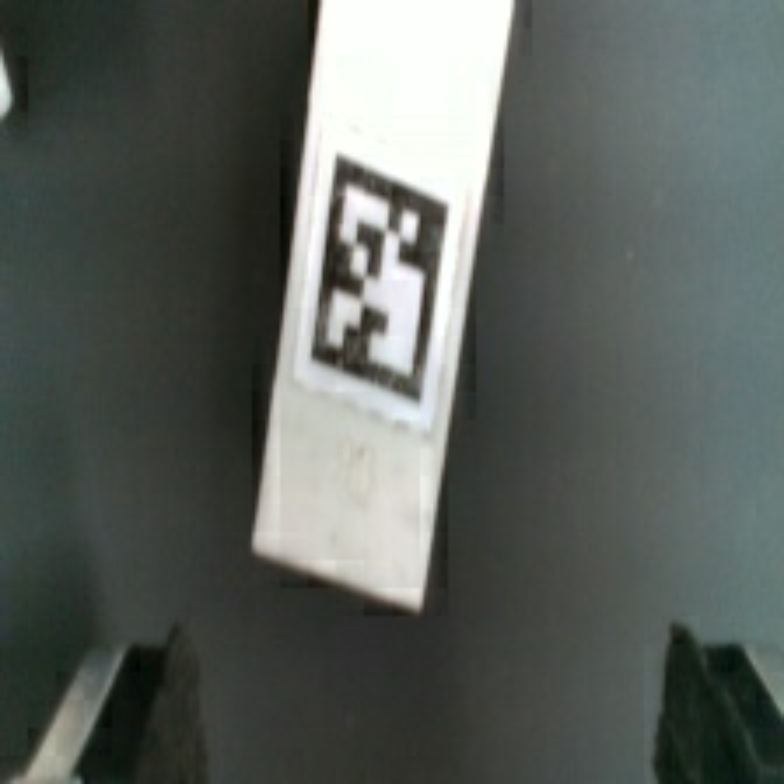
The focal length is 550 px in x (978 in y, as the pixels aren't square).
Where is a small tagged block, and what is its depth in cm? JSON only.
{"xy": [404, 92], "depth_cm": 8.9}
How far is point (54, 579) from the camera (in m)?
0.121
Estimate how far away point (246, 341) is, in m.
0.120
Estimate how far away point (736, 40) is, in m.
0.123
